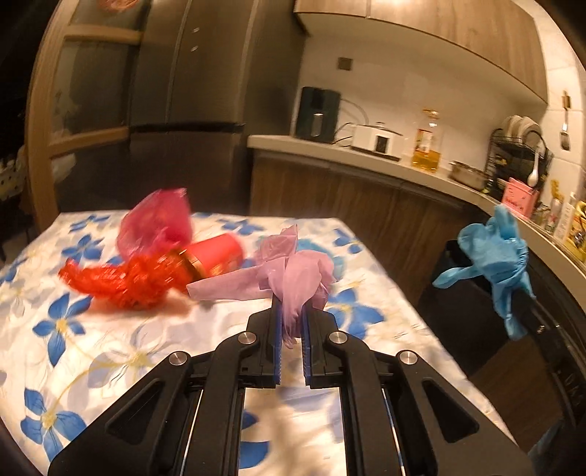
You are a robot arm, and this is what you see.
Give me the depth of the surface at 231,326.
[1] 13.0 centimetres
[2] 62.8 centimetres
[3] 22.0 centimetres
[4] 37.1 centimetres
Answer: 3
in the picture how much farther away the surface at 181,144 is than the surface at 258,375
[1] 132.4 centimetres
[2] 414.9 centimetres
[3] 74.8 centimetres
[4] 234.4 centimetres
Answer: 3
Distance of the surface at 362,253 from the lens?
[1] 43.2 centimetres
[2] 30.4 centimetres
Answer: 1
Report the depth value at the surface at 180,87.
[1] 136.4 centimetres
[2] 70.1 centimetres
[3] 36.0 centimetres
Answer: 2
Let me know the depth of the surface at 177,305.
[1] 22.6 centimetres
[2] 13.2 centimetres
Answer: 1
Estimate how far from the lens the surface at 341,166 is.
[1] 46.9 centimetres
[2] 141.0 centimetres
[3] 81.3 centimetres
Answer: 3
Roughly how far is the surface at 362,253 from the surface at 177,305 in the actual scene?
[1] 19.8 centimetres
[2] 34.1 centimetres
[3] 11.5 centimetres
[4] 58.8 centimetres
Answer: 2
